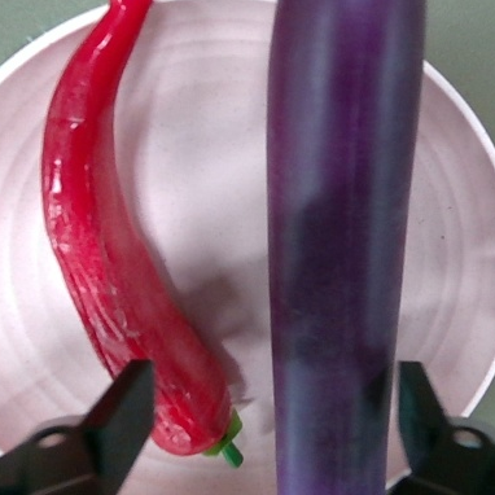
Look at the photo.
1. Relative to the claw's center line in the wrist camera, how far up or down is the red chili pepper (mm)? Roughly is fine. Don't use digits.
twenty-two millimetres up
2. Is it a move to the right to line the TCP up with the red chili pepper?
nope
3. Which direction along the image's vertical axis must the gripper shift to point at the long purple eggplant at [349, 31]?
up
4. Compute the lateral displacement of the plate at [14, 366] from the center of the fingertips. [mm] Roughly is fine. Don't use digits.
ninety-two millimetres to the left
